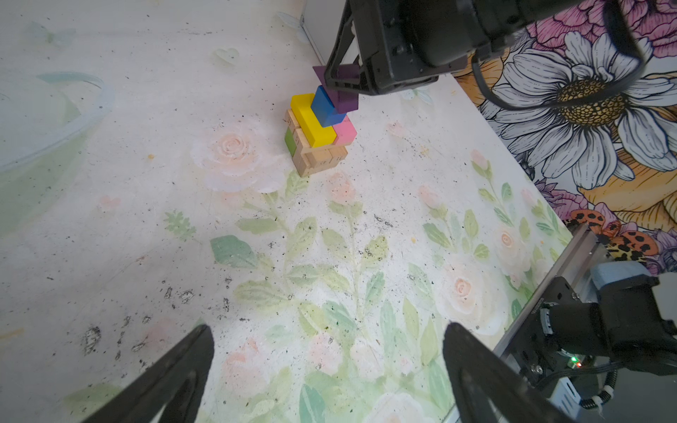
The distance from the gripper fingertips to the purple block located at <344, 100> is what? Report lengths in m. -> 0.211 m
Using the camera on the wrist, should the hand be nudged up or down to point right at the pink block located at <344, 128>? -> Up
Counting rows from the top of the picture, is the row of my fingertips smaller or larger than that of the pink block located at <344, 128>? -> Larger
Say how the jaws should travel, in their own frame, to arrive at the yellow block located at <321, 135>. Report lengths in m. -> 0.007 m to the left, 0.031 m up and 0.209 m forward
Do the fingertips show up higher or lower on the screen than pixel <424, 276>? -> Lower
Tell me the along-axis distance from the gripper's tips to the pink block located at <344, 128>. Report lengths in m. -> 0.230 m
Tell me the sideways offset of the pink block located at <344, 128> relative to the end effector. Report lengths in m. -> 0.020 m to the right
